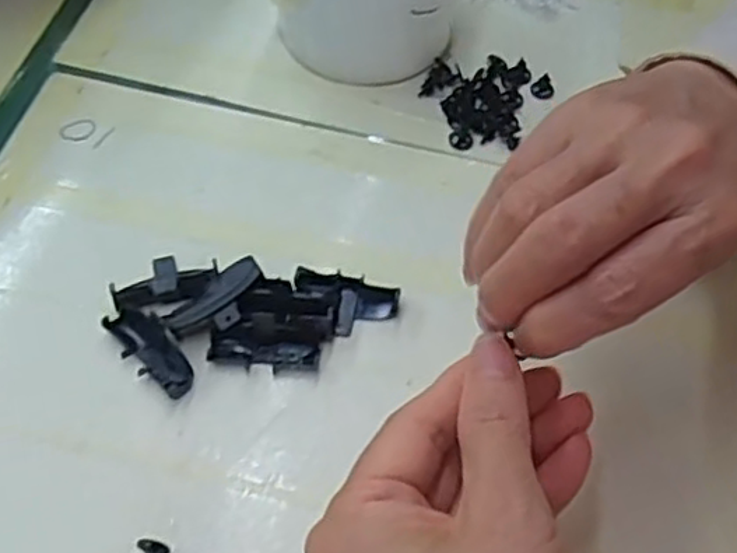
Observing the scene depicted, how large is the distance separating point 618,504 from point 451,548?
11.3 cm

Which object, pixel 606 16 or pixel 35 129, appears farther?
pixel 606 16

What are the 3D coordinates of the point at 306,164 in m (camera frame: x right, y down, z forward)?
(-0.027, -0.050, 0.370)

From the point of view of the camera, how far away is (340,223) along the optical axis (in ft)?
1.171

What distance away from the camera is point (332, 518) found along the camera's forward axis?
0.756 ft

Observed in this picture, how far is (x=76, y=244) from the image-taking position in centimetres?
33.8

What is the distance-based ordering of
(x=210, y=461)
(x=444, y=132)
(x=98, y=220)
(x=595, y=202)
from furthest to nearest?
(x=444, y=132)
(x=98, y=220)
(x=210, y=461)
(x=595, y=202)

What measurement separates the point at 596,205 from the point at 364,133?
0.173 m

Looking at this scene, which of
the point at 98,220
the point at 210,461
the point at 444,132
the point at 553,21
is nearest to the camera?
the point at 210,461

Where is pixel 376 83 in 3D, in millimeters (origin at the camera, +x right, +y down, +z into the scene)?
(4, -93, 398)

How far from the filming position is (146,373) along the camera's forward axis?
1.027 ft

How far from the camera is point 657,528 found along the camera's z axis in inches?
11.71

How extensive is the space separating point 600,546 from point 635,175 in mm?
133

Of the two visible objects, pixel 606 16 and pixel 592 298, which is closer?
pixel 592 298

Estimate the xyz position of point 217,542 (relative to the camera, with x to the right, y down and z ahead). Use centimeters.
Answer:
(-5.0, 8.6, 28.3)

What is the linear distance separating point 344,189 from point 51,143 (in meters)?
0.133

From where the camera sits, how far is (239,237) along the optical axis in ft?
1.140

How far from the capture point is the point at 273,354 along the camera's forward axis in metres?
0.319

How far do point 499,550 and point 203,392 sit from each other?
0.465 feet

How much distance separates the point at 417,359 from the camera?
325 millimetres

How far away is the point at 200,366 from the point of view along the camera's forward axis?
1.034 ft

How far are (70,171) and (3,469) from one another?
0.129 meters

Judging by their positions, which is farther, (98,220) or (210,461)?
(98,220)
